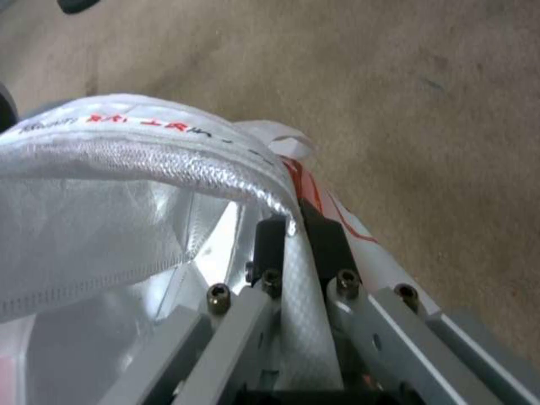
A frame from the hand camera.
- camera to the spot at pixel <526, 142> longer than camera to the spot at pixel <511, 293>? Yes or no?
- Yes
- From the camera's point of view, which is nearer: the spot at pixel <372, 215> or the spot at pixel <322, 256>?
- The spot at pixel <322, 256>
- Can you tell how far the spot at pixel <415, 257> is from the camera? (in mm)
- 454 mm
